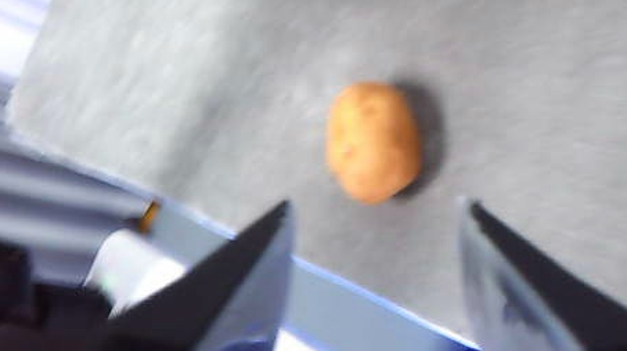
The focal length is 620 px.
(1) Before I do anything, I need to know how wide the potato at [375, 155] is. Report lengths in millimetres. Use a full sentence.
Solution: To fit around the potato at [375, 155], the fingers should spread 65 mm.
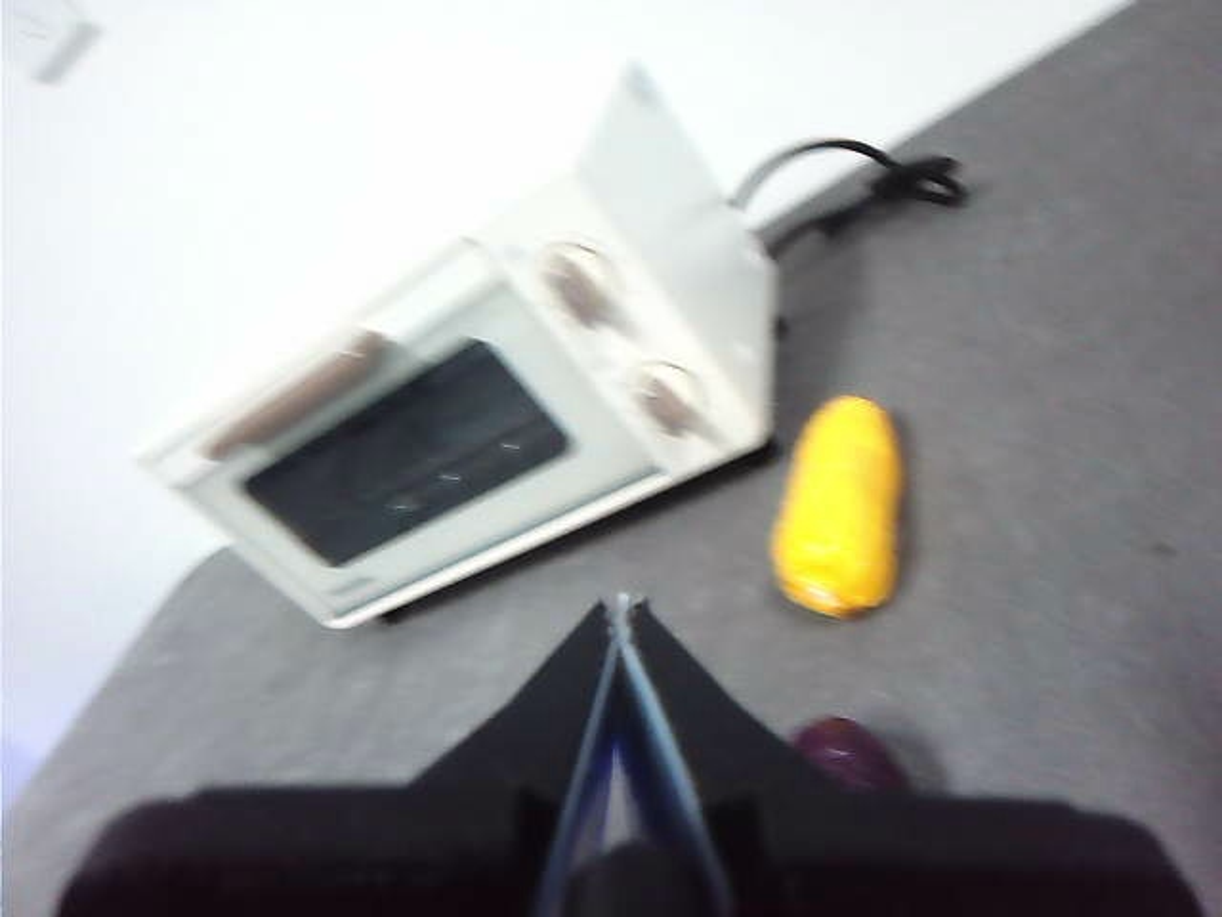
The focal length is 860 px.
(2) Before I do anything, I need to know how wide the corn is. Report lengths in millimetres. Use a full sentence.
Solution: To fit around the corn, the fingers should spread 51 mm.
